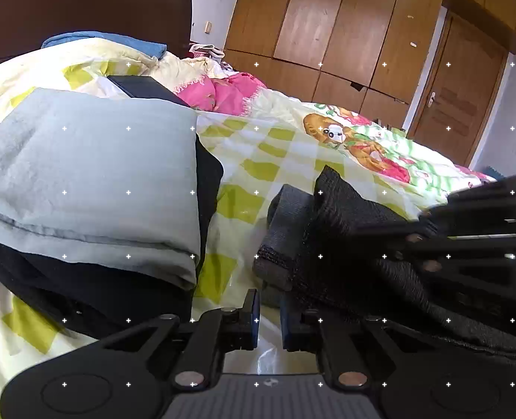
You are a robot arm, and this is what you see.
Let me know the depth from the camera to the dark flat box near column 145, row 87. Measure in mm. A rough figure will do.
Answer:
around 586mm
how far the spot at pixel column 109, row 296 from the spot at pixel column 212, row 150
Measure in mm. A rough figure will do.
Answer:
around 318mm
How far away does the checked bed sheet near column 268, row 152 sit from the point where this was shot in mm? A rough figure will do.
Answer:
around 496mm
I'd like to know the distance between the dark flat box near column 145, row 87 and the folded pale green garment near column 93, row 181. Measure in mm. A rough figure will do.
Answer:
around 515mm
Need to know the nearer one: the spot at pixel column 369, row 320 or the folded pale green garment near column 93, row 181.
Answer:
the spot at pixel column 369, row 320
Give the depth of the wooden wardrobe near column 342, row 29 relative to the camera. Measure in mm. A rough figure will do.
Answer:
around 1848mm
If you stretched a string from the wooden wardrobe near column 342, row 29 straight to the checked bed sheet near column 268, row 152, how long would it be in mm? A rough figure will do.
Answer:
around 2043mm
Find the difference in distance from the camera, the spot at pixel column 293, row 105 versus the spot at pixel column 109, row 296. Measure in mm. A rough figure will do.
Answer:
around 762mm
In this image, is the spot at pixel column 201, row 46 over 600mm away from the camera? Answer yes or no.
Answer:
yes
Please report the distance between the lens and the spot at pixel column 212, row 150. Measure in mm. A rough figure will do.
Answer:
around 430mm
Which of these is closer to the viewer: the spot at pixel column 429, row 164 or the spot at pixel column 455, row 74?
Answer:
the spot at pixel column 429, row 164
